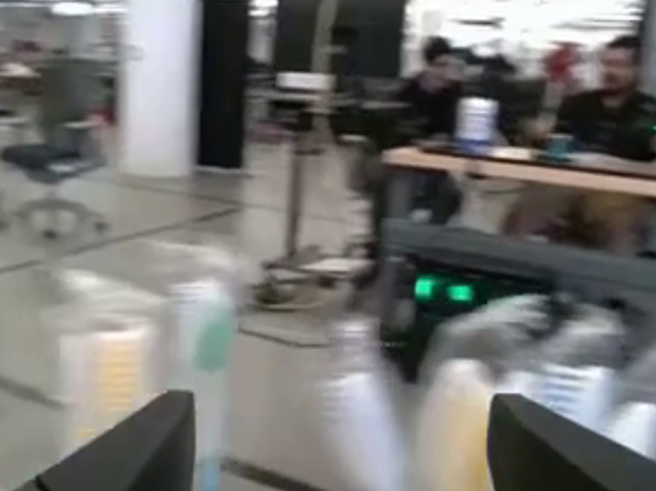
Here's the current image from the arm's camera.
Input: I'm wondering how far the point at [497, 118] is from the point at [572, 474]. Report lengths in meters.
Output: 3.03 meters
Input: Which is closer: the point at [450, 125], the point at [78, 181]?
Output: the point at [450, 125]
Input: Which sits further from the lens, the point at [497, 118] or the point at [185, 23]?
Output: the point at [185, 23]
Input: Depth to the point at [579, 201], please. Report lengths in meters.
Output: 3.03 meters
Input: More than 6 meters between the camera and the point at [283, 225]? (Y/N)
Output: N
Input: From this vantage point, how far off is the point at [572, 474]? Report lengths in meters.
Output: 0.08 meters
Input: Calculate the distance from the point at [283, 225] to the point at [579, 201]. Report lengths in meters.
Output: 2.23 meters
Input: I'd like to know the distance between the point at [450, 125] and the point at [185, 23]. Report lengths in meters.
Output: 3.17 meters
